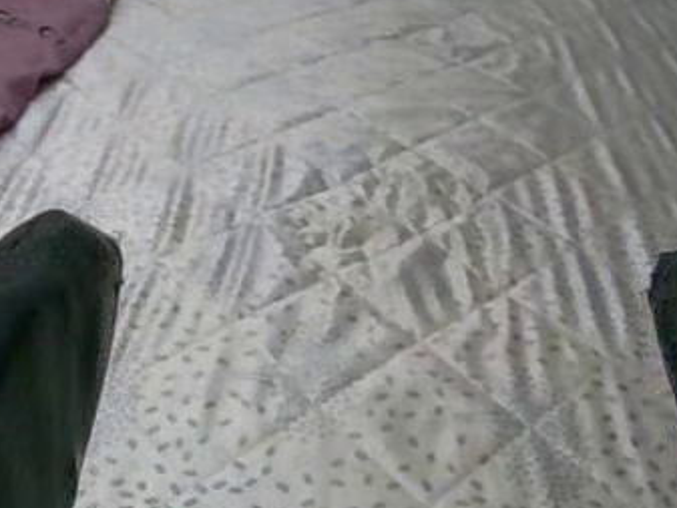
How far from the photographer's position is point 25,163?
716mm

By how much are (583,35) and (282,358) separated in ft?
2.208

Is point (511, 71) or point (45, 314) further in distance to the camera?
point (511, 71)

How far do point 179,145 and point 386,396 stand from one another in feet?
1.109

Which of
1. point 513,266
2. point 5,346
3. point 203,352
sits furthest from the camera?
point 513,266

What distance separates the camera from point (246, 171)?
28.99 inches

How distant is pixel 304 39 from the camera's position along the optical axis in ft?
3.119

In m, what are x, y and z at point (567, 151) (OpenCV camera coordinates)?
(0.225, -0.101, 0.809)

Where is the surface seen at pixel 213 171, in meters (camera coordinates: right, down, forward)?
(-0.112, -0.074, 0.732)

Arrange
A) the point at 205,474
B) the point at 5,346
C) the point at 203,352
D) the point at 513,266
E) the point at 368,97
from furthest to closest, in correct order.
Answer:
the point at 368,97, the point at 513,266, the point at 203,352, the point at 205,474, the point at 5,346

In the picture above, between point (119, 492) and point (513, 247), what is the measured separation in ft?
1.213

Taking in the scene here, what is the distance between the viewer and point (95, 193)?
692mm

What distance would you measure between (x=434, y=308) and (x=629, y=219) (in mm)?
226

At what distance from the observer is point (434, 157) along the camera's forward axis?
0.779 metres

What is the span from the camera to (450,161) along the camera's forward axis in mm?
775

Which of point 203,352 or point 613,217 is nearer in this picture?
point 203,352

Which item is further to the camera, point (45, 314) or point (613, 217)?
point (613, 217)

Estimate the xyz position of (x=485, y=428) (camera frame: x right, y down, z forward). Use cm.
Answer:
(9.5, 11.3, 53.7)

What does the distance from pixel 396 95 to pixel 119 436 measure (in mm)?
496

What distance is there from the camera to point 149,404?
0.528 meters

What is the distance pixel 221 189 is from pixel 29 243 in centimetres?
63.6

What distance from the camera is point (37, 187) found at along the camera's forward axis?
27.26 inches

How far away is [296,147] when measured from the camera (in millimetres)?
772
